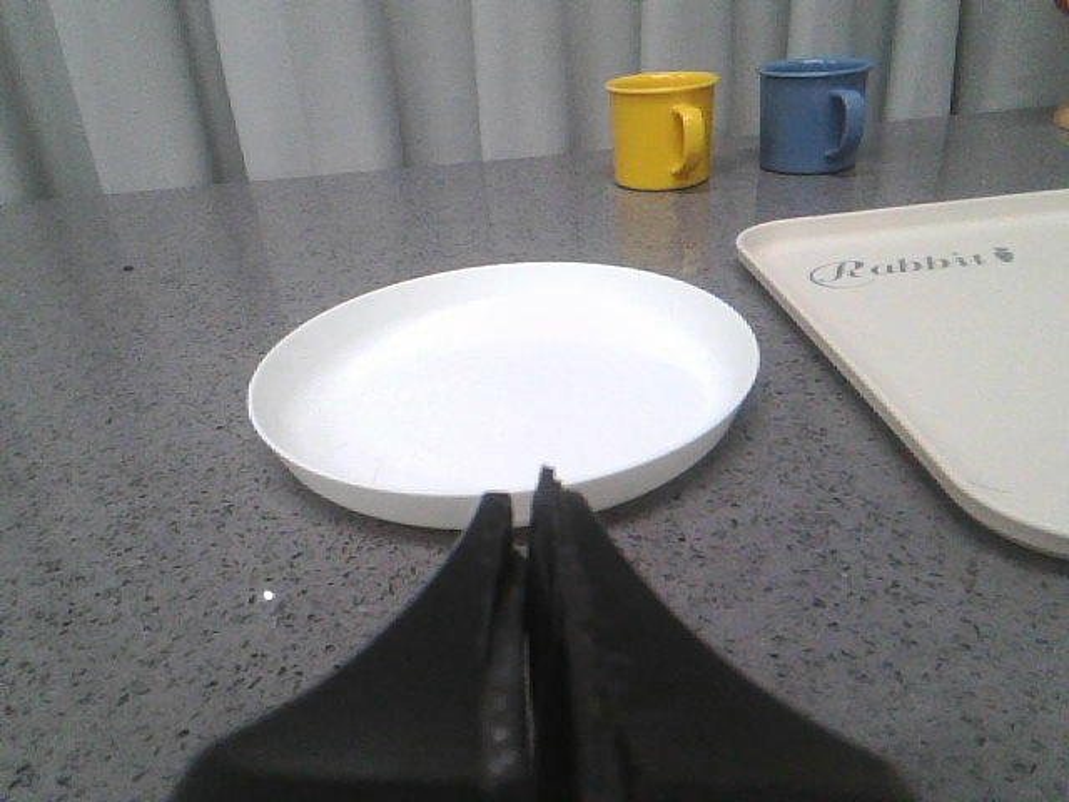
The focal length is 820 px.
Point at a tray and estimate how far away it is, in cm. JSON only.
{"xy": [431, 391], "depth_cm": 32.5}
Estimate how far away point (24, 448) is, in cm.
31.2
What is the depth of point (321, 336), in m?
0.346
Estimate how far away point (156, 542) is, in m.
0.251
